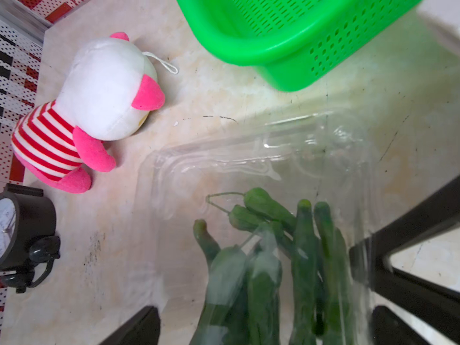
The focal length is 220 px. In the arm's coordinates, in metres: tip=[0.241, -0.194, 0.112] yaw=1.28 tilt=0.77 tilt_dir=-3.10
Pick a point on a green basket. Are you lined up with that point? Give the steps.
Green basket: pixel (293, 38)
Spot straight below the gripper: (300, 285)
Offset right in the image ~ 0.017 m (measured in the arm's xy plane; from this camera angle, the point appears left of the landing spot)
Offset up in the image ~ 0.141 m
Image right, in the arm's axes = (cos(yaw), sin(yaw)) = (cos(1.28), sin(1.28)) = (0.287, 0.958)
Image up, in the arm's axes = (-sin(yaw), cos(yaw)) = (-0.958, 0.287)
Move = offset right * image right + offset up * image up = 0.017 * (0.287, 0.958) + 0.141 * (-0.958, 0.287) = (-0.130, 0.057) m
New position = tip + move = (0.241, -0.194) + (-0.130, 0.057) = (0.111, -0.137) m
Distance to move = sqrt((-0.130)**2 + 0.057**2) = 0.142 m
Lined up (within 0.02 m)? 0.142 >= 0.02, so no
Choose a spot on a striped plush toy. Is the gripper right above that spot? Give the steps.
Striped plush toy: pixel (110, 94)
Spot straight below the gripper: (300, 285)
Offset right in the image ~ -0.183 m
Offset up in the image ~ 0.180 m
Image right, in the arm's axes = (cos(yaw), sin(yaw)) = (cos(1.28), sin(1.28)) = (0.287, 0.958)
Image up, in the arm's axes = (-sin(yaw), cos(yaw)) = (-0.958, 0.287)
Move = offset right * image right + offset up * image up = -0.183 * (0.287, 0.958) + 0.180 * (-0.958, 0.287) = (-0.225, -0.124) m
New position = tip + move = (0.241, -0.194) + (-0.225, -0.124) = (0.016, -0.318) m
Distance to move = sqrt((-0.225)**2 + (-0.124)**2) = 0.257 m
Lined up (within 0.02 m)? 0.257 >= 0.02, so no
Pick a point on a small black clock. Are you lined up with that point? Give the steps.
Small black clock: pixel (16, 241)
Spot straight below the gripper: (300, 285)
Offset right in the image ~ -0.366 m
Offset up in the image ~ 0.042 m
Image right, in the arm's axes = (cos(yaw), sin(yaw)) = (cos(1.28), sin(1.28)) = (0.287, 0.958)
Image up, in the arm's axes = (-sin(yaw), cos(yaw)) = (-0.958, 0.287)
Move = offset right * image right + offset up * image up = -0.366 * (0.287, 0.958) + 0.042 * (-0.958, 0.287) = (-0.145, -0.339) m
New position = tip + move = (0.241, -0.194) + (-0.145, -0.339) = (0.096, -0.533) m
Distance to move = sqrt((-0.145)**2 + (-0.339)**2) = 0.369 m
Lined up (within 0.02 m)? 0.369 >= 0.02, so no
